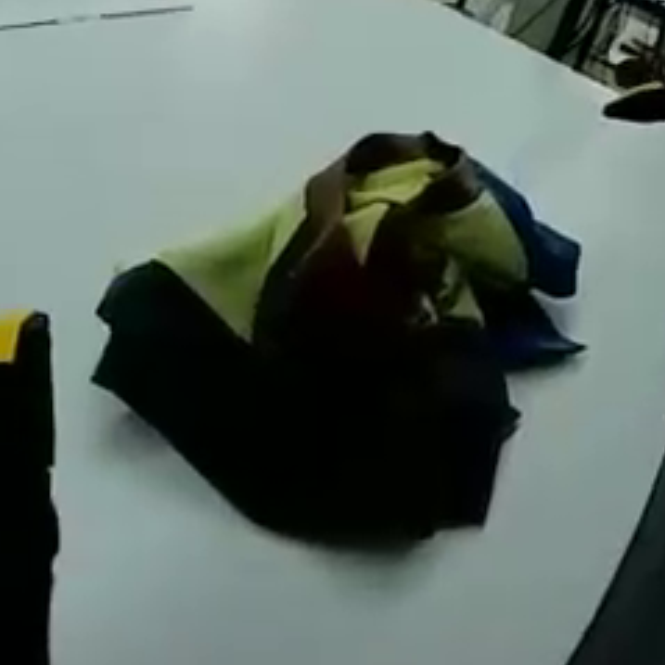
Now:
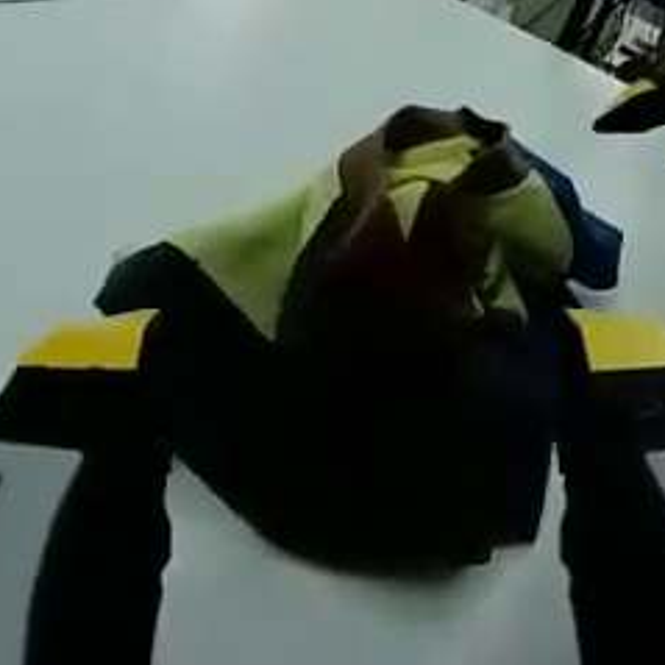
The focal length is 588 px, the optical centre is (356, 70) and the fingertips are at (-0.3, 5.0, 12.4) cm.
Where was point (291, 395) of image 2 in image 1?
[266, 393]
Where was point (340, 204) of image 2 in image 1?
[305, 226]
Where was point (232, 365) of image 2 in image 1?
[214, 367]
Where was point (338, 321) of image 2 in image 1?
[302, 330]
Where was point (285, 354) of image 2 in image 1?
[260, 358]
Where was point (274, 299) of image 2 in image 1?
[248, 309]
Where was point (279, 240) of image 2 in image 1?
[252, 259]
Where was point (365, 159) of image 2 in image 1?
[327, 186]
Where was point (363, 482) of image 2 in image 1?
[327, 468]
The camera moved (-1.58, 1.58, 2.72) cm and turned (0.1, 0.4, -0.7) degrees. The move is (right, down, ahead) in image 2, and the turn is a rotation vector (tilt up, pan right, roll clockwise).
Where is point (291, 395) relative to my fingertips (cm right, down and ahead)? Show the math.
Match in image 1: (266, 393)
Lens distortion: too large to triangulate
Estimated depth ≈ 16.7 cm
Right of the camera ≈ -2.1 cm
Down from the camera ≈ 10.4 cm
From the fingertips = (right, down, depth) - fingertips = (-2.1, 10.4, 16.7) - (-0.3, 5.0, 12.4) = (-1.8, 5.4, 4.3) cm
Between the fingers? no
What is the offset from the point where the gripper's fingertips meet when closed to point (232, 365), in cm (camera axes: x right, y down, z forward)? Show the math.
Match in image 1: (214, 367)
Lens distortion: too large to triangulate
Estimated depth ≈ 16.9 cm
Right of the camera ≈ -4.0 cm
Down from the camera ≈ 9.5 cm
From the fingertips = (right, down, depth) - fingertips = (-4.0, 9.5, 16.9) - (-0.3, 5.0, 12.4) = (-3.7, 4.5, 4.5) cm
Between the fingers? no
